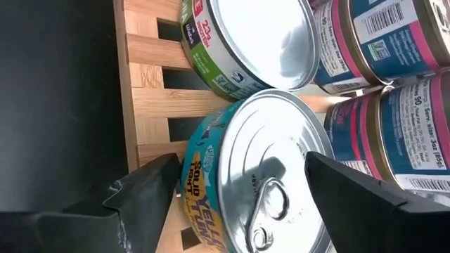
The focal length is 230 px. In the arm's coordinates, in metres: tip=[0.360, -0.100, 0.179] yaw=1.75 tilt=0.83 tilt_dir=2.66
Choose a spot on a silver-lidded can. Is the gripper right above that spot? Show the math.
Silver-lidded can: at (249, 42)
Where the gripper would land: (245, 165)
Gap right in the image ≈ -0.007 m
Gap up in the image ≈ 0.057 m
Image right, in the arm's axes = (cos(yaw), sin(yaw)) = (cos(1.75), sin(1.75)) = (-0.178, 0.984)
Image up, in the arm's axes = (-sin(yaw), cos(yaw)) = (-0.984, -0.178)
Move = gap right · image right + gap up · image up = -0.007 · (-0.178, 0.984) + 0.057 · (-0.984, -0.178) = (-0.055, -0.017) m
Goal = tip + move = (0.360, -0.100) + (-0.055, -0.017) = (0.305, -0.117) m
Distance to move = √((-0.055)² + (-0.017)²) = 0.058 m
Lined up (within 0.02 m)? 0.058 ≥ 0.02, so no
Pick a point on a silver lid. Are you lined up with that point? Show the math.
Silver lid: at (275, 131)
Where the gripper would land: (245, 165)
Gap right in the image ≈ 0.009 m
Gap up in the image ≈ 0.017 m
Image right, in the arm's axes = (cos(yaw), sin(yaw)) = (cos(1.75), sin(1.75)) = (-0.178, 0.984)
Image up, in the arm's axes = (-sin(yaw), cos(yaw)) = (-0.984, -0.178)
Move = gap right · image right + gap up · image up = 0.009 · (-0.178, 0.984) + 0.017 · (-0.984, -0.178) = (-0.018, 0.006) m
Goal = tip + move = (0.360, -0.100) + (-0.018, 0.006) = (0.342, -0.094) m
Distance to move = √((-0.018)² + 0.006²) = 0.019 m
Lined up (within 0.02 m)? 0.019 < 0.02, so yes
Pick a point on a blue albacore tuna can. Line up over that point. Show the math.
Blue albacore tuna can: at (402, 30)
Where the gripper would land: (245, 165)
Gap right in the image ≈ 0.092 m
Gap up in the image ≈ 0.086 m
Image right, in the arm's axes = (cos(yaw), sin(yaw)) = (cos(1.75), sin(1.75)) = (-0.178, 0.984)
Image up, in the arm's axes = (-sin(yaw), cos(yaw)) = (-0.984, -0.178)
Move = gap right · image right + gap up · image up = 0.092 · (-0.178, 0.984) + 0.086 · (-0.984, -0.178) = (-0.101, 0.075) m
Goal = tip + move = (0.360, -0.100) + (-0.101, 0.075) = (0.259, -0.025) m
Distance to move = √((-0.101)² + 0.075²) = 0.126 m
Lined up before moving (within 0.02 m)? 0.126 ≥ 0.02, so no
